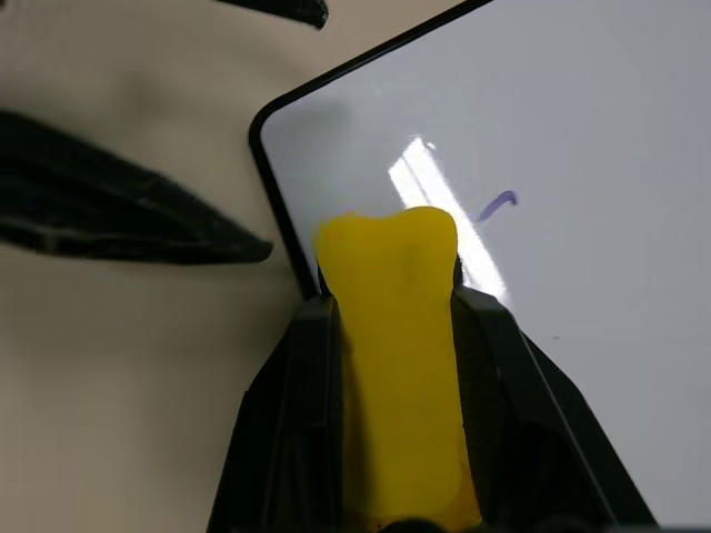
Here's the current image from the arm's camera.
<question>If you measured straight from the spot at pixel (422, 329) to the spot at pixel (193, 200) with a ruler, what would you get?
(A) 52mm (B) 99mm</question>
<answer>A</answer>
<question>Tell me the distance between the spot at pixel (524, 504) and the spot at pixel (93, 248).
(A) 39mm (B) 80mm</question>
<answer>B</answer>
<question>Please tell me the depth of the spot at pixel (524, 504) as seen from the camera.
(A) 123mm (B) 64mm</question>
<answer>B</answer>
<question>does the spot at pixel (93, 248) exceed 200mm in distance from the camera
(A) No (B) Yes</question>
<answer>A</answer>
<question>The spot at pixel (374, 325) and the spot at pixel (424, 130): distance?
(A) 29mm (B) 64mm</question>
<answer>B</answer>
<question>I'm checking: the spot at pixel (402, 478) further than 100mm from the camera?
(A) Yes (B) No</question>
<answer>B</answer>
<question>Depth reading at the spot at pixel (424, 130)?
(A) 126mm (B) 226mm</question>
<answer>A</answer>
